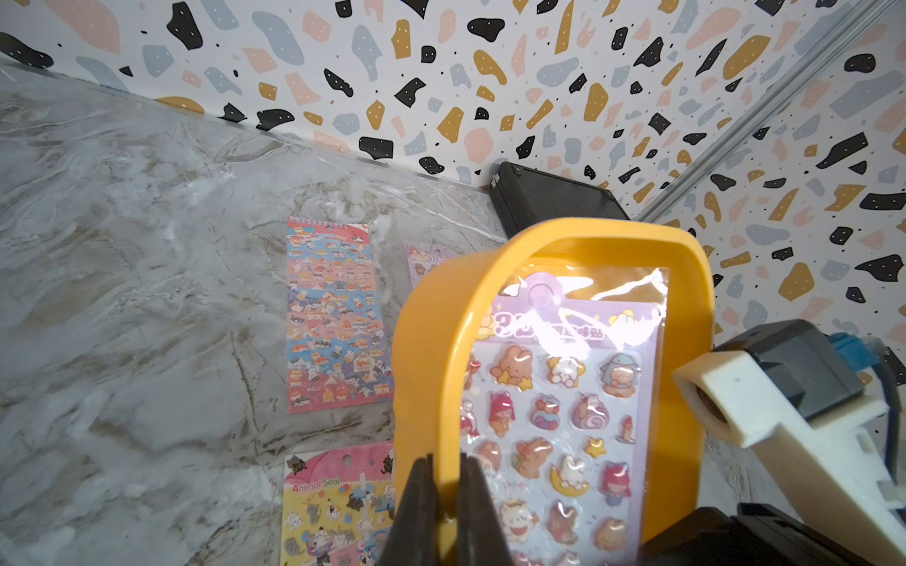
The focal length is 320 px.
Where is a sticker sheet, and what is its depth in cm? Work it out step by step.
Position in the image: (338, 366)
Edge pixels: (287, 314), (381, 314)
Size in pixels = 381 - 287 = 94 px
Actual size ~ 9.2 cm
Distance from the camera = focal length * actual size / size in pixels = 320 * 9.2 / 94 = 31.3 cm
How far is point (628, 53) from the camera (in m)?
0.49
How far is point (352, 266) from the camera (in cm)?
36.8
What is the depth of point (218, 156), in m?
0.37
